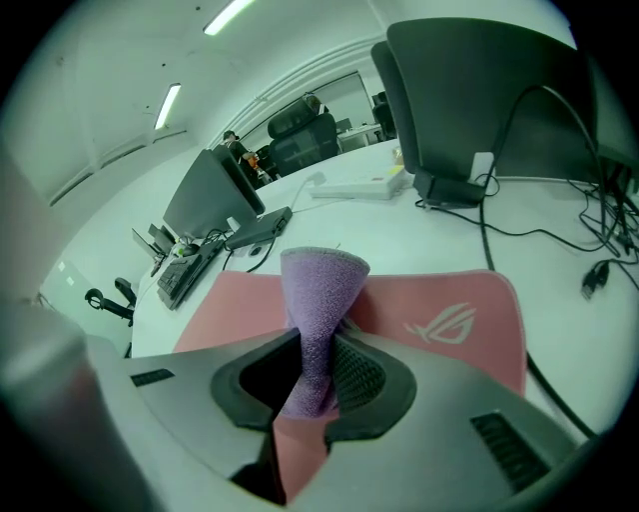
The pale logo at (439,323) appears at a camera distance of 93 mm.
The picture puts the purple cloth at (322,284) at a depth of 99 mm.
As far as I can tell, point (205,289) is 307 mm from the camera.
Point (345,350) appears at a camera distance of 79 mm.
